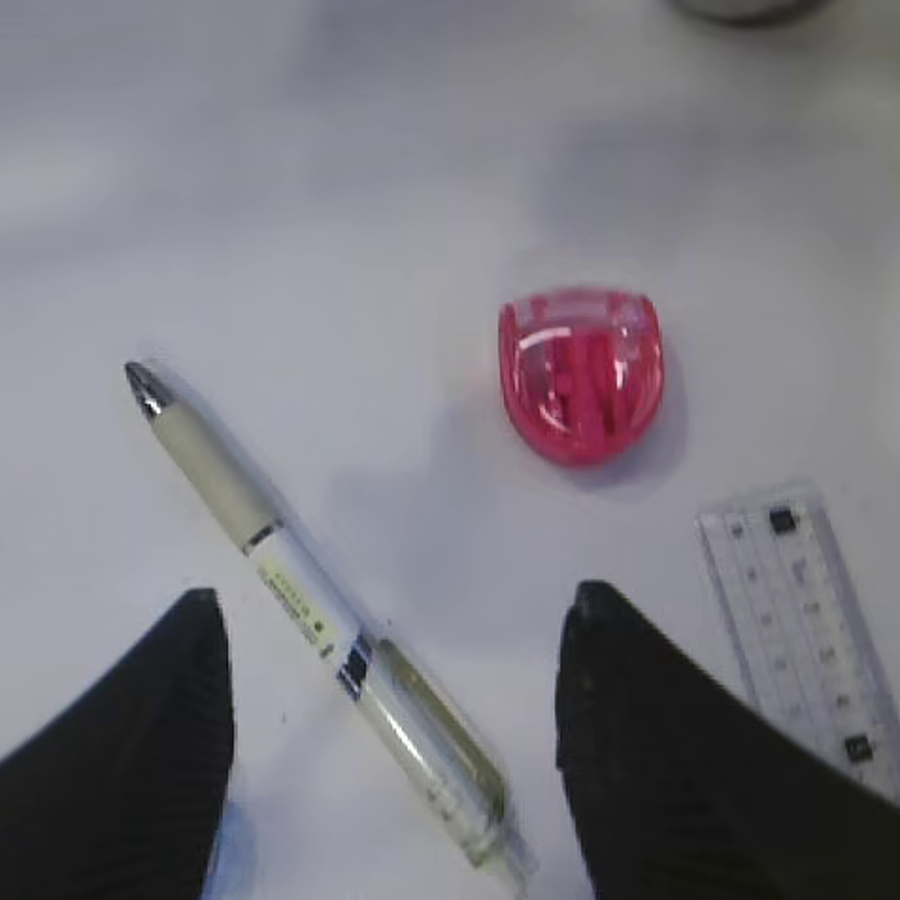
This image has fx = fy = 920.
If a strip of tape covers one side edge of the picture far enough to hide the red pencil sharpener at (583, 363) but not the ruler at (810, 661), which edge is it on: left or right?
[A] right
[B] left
B
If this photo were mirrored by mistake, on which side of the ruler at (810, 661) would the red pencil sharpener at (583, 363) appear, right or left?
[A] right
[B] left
A
